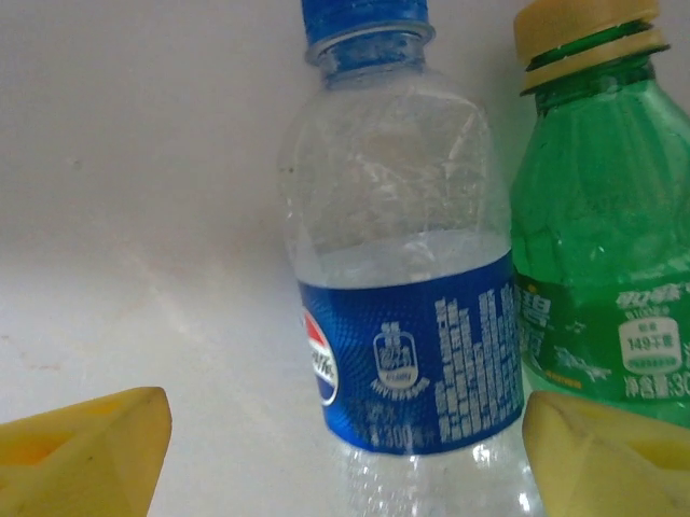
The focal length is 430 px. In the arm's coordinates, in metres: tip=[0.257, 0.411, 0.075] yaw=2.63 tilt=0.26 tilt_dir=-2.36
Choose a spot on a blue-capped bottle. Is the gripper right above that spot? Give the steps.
Blue-capped bottle: at (399, 312)
Going straight down, the gripper lands at: (348, 402)
Gap right in the image ≈ 0.010 m
Gap up in the image ≈ 0.023 m
Image right, in the arm's axes = (cos(yaw), sin(yaw)) = (cos(2.63), sin(2.63)) = (-0.872, 0.490)
Image up, in the arm's axes = (-sin(yaw), cos(yaw)) = (-0.490, -0.872)
Move = gap right × image right + gap up × image up = 0.010 × (-0.872, 0.490) + 0.023 × (-0.490, -0.872) = (-0.020, -0.015) m
New position = tip + move = (0.257, 0.411) + (-0.020, -0.015) = (0.237, 0.396) m
Length of the move = √((-0.020)² + (-0.015)²) = 0.025 m
Lined up (within 0.02 m)? 0.025 ≥ 0.02, so no
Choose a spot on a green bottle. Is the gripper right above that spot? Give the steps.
Green bottle: at (594, 259)
Going straight down, the gripper lands at: (348, 402)
Gap right in the image ≈ 0.056 m
Gap up in the image ≈ 0.034 m
Image right, in the arm's axes = (cos(yaw), sin(yaw)) = (cos(2.63), sin(2.63)) = (-0.872, 0.490)
Image up, in the arm's axes = (-sin(yaw), cos(yaw)) = (-0.490, -0.872)
Move = gap right × image right + gap up × image up = 0.056 × (-0.872, 0.490) + 0.034 × (-0.490, -0.872) = (-0.065, -0.002) m
New position = tip + move = (0.257, 0.411) + (-0.065, -0.002) = (0.192, 0.409) m
Length of the move = √((-0.065)² + (-0.002)²) = 0.065 m
Lined up (within 0.02 m)? 0.065 ≥ 0.02, so no
